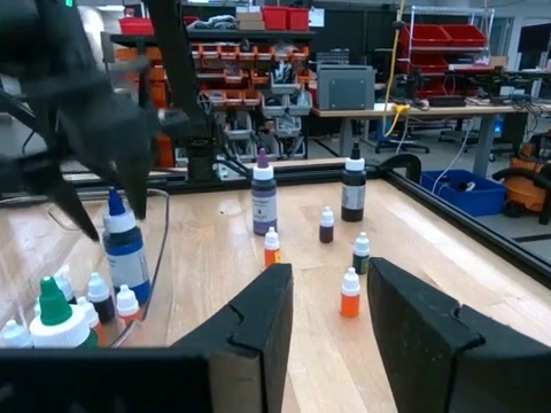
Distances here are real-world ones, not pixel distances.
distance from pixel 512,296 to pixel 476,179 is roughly 94.9 in
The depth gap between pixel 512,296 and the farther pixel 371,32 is 121.1 in.
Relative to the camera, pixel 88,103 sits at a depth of 10.9 in.
